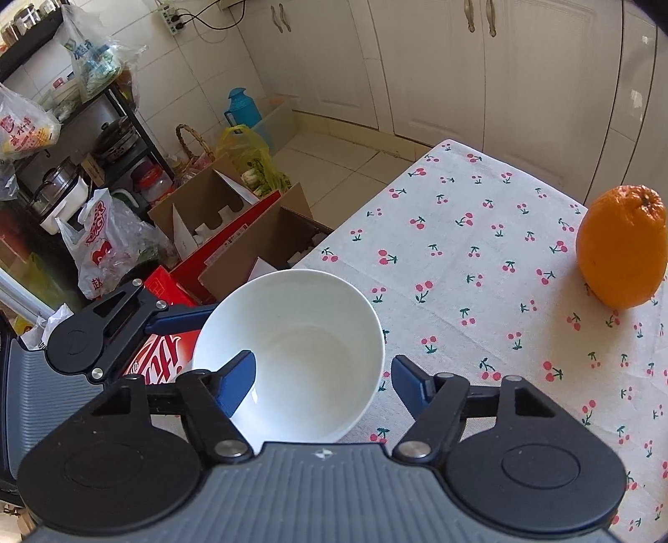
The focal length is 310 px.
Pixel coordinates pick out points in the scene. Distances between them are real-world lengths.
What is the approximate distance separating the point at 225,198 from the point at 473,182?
807 mm

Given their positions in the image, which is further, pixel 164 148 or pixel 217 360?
pixel 164 148

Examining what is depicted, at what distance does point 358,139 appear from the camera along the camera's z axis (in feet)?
4.13

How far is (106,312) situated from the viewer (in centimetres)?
16.5

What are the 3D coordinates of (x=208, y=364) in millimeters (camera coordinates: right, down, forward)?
(-65, 44, 163)

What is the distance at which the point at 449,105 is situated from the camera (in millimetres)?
793

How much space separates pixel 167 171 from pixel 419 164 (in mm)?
1115

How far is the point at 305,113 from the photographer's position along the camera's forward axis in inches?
53.71

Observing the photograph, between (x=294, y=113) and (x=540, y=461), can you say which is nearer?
(x=540, y=461)

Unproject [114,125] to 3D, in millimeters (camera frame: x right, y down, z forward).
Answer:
(-848, -655, 925)

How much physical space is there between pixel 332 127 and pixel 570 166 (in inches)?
40.83

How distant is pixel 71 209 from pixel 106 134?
35.8cm

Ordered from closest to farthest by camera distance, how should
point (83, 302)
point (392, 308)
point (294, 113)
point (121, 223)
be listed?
point (392, 308), point (121, 223), point (83, 302), point (294, 113)

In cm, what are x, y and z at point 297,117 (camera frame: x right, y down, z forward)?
(-13.5, -86.3, 141.6)

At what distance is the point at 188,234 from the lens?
0.70m

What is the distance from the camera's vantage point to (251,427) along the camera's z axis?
0.15 meters

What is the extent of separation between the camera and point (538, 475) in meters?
0.04

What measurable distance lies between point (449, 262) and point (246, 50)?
1635 mm

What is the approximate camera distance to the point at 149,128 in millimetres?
1166

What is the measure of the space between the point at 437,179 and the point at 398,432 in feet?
0.73

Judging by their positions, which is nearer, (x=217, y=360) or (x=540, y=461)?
(x=540, y=461)

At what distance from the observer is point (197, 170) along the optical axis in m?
1.05

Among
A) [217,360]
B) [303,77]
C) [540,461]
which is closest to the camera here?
[540,461]
